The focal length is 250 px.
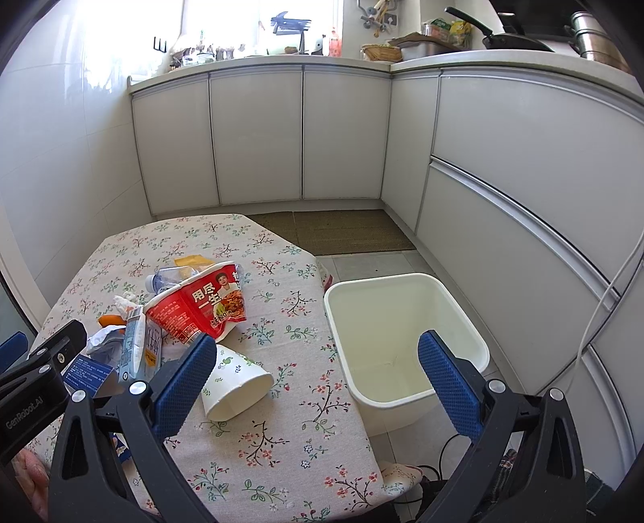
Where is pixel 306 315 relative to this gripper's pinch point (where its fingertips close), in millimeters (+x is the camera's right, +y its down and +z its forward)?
(-17, 36, 232)

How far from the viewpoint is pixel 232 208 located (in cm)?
117.1

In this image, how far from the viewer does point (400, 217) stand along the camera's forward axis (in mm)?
1044

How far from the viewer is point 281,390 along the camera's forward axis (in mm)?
267

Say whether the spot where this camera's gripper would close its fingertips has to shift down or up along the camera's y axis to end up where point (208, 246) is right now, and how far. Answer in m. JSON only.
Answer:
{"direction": "up", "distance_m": 0.080}

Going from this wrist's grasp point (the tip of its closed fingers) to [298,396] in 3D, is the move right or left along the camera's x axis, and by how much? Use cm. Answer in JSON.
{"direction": "left", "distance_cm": 2.2}

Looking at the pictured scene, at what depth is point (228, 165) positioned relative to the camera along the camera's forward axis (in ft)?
3.345

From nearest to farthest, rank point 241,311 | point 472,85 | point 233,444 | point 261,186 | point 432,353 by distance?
point 432,353
point 233,444
point 241,311
point 472,85
point 261,186

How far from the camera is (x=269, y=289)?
408mm

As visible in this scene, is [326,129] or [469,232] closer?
[469,232]

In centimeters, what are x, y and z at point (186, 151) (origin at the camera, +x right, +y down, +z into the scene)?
(-59.8, -52.5, 93.4)

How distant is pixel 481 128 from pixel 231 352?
0.736 m

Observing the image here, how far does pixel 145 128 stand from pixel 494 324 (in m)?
1.514

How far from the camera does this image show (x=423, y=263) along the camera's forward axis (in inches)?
36.85

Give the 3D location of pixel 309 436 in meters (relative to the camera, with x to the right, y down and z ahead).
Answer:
(-0.008, 0.181, 0.220)

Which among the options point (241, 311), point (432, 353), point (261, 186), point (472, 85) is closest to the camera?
point (432, 353)

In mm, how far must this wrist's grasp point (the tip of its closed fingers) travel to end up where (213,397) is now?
173

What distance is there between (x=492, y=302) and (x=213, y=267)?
63.7cm

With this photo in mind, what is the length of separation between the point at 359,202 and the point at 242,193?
595mm

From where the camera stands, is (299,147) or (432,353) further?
(299,147)

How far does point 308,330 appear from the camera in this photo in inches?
13.34

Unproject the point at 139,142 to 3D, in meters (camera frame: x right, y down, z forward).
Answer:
(-0.840, -0.587, 0.845)

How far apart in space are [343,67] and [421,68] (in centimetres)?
35.8

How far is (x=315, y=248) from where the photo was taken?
3.264 feet

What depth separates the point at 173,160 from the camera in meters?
0.946

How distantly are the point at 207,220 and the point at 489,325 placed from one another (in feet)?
2.613

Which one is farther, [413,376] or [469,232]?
[469,232]
